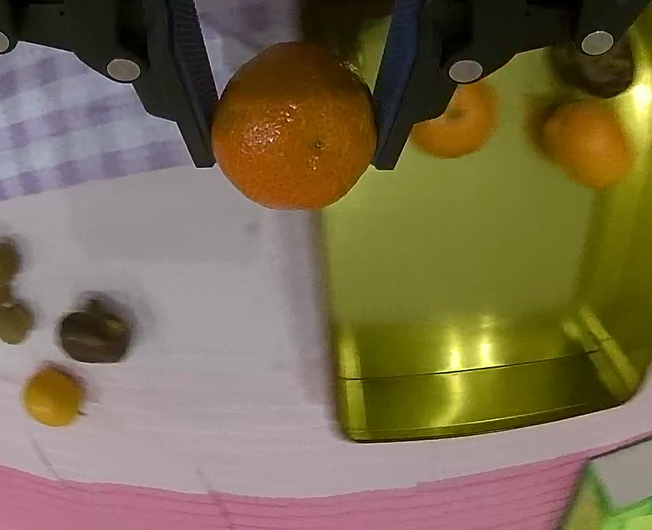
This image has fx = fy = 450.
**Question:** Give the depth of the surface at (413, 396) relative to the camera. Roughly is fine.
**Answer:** Around 0.23 meters.

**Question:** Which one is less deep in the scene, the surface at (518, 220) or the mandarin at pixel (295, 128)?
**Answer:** The mandarin at pixel (295, 128).

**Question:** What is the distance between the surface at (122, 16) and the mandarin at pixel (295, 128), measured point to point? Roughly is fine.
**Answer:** Around 0.04 meters.

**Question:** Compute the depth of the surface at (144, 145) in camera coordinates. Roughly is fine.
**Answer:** Around 0.19 meters.

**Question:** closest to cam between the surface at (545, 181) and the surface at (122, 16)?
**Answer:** The surface at (122, 16).

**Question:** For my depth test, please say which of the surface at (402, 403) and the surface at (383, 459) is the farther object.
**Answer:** The surface at (383, 459).

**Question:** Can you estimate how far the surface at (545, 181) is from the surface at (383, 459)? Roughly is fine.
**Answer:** Around 0.21 meters.

